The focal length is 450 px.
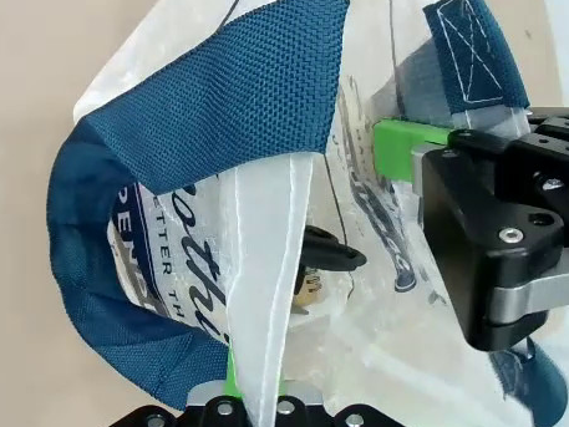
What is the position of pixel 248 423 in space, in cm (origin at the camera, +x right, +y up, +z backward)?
(-0.8, -5.0, -9.8)

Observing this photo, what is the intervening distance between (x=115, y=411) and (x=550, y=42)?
0.740m

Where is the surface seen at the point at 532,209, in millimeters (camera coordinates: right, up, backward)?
(58, 1, -94)

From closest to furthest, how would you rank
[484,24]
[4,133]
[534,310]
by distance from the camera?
[534,310]
[484,24]
[4,133]

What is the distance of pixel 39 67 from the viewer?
0.280m

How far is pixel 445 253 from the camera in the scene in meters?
0.106

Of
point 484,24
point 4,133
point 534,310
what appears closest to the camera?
point 534,310

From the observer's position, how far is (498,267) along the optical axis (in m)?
0.081

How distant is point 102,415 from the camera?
0.326m

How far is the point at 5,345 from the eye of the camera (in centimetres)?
28.6

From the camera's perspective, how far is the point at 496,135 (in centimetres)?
12.8

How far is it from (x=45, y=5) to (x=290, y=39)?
0.937 ft

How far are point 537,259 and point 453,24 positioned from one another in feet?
0.263

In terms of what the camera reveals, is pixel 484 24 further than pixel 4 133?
No

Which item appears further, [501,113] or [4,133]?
[4,133]

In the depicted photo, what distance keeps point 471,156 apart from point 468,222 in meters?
0.042

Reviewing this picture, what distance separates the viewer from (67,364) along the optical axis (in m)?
0.311

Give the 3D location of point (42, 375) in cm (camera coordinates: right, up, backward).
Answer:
(-18.6, -12.6, -30.0)

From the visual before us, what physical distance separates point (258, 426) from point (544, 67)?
2.195 ft

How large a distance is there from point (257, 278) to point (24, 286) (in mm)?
265

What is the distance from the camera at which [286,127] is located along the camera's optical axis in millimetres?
90

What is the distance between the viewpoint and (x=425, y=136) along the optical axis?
0.464 ft
